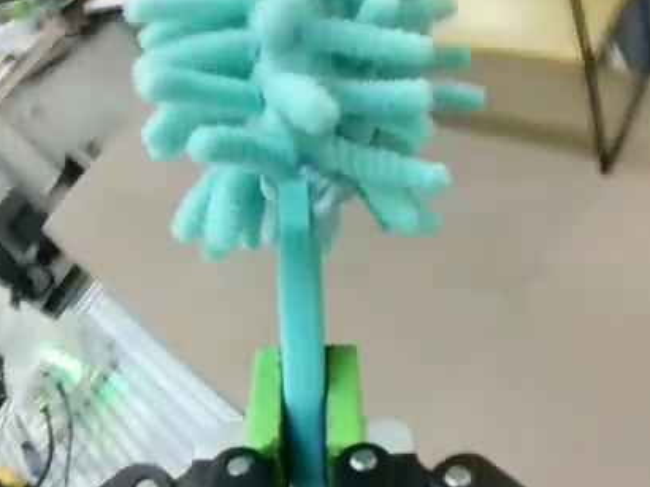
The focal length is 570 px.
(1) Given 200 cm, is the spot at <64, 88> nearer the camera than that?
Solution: no
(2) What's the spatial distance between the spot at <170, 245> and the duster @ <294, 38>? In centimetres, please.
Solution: 80.9
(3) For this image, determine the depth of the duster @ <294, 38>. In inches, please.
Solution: 4.0
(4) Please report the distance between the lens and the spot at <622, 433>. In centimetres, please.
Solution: 43.1
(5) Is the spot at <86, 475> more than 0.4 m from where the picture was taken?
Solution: yes
